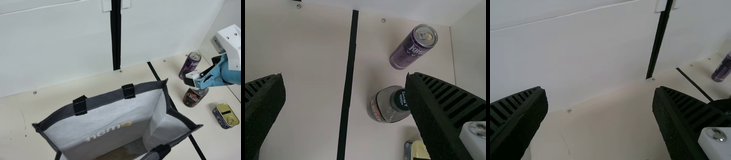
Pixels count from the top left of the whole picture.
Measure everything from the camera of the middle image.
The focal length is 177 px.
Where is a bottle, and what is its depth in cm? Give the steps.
Location: (389, 106)
Edges: (383, 89), (391, 122)
Span in pixels = √((391 − 383)² + (122 − 89)²) = 34 px
Real span ≈ 6.5 cm
Depth = focal length × real span / span in pixels = 177 × 6.5 / 34 = 33.8 cm
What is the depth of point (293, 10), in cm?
50.9
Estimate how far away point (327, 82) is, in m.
0.455
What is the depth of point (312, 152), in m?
0.397
